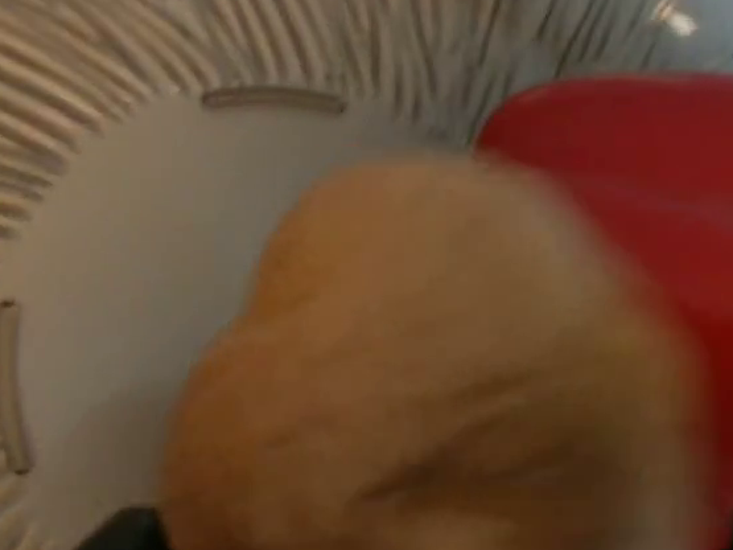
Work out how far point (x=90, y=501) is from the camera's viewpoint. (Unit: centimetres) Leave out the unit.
19

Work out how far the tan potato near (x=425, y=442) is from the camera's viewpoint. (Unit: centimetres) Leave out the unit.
11

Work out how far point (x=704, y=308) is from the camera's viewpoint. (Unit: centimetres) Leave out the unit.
18

